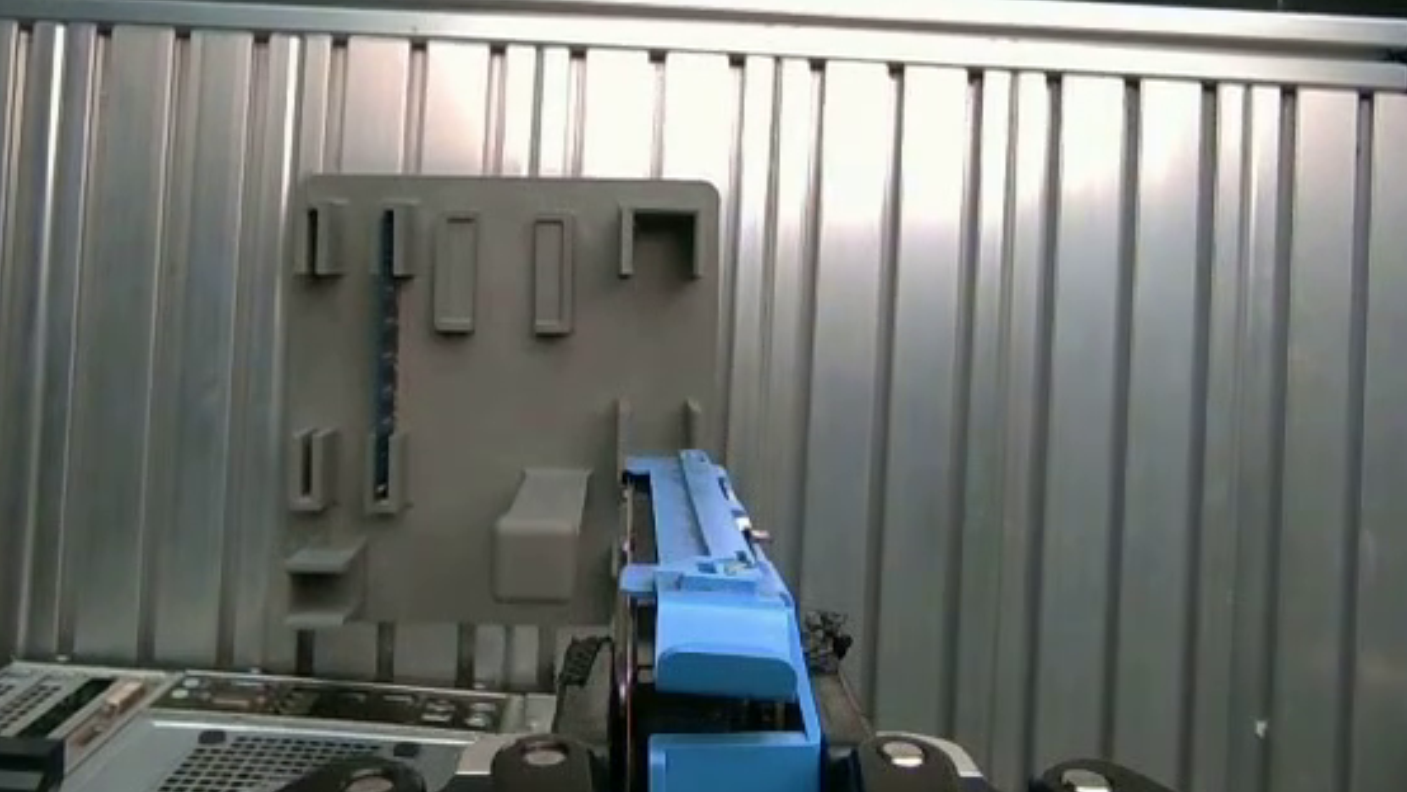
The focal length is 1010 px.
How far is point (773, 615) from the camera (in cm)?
13.6
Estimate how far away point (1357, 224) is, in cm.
49.8
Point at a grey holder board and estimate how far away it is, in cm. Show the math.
Pixel: (549, 333)
Edges: (288, 401), (714, 401)
Apparent span = 714 - 288 = 426 px
Physical span: about 20.6 cm
Distance = focal length * physical span / apparent span = 1010 * 20.6 / 426 = 48.8 cm
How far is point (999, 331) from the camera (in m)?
0.496
